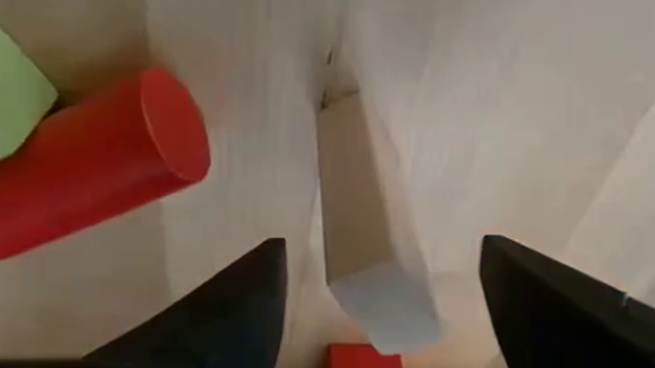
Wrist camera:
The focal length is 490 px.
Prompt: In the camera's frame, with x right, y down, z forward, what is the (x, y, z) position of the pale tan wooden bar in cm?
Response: (0.6, 0.9, 9.0)

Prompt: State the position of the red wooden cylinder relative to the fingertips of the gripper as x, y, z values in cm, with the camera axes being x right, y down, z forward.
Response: (-6.8, -2.3, -0.2)

